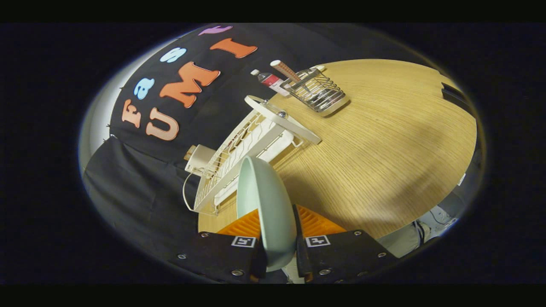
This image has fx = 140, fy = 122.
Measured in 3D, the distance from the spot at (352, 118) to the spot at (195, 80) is 84.7 cm.
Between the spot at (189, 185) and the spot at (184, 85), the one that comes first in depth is the spot at (184, 85).
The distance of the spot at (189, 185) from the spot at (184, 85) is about 89.3 cm.
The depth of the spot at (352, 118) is 18.6 cm.
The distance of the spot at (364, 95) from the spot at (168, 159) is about 130.7 cm.
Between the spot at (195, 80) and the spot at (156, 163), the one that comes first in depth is the spot at (195, 80).
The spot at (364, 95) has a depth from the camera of 18.8 cm.
